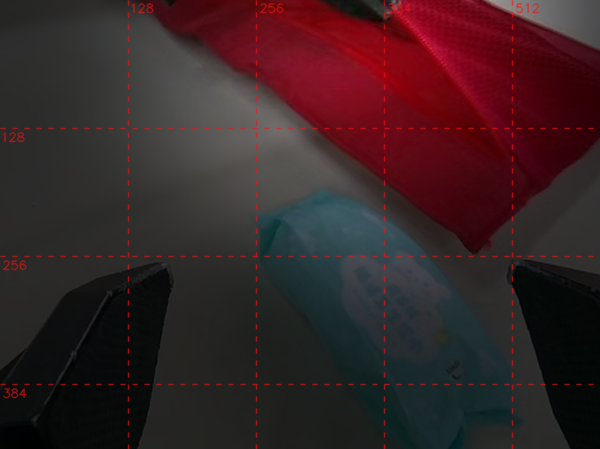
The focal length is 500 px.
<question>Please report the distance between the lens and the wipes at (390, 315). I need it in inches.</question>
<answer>5.8 in.</answer>
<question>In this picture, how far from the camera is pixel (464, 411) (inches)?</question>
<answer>5.4 in.</answer>
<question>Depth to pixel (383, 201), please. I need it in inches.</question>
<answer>8.0 in.</answer>
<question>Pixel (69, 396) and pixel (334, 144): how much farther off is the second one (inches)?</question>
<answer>6.2 in.</answer>
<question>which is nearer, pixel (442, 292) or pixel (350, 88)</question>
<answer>Pixel (442, 292).</answer>
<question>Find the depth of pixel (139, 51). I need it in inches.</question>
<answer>9.8 in.</answer>
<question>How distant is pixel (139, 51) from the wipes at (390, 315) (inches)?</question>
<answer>7.3 in.</answer>
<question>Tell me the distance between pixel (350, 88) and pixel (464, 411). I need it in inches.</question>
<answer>5.6 in.</answer>
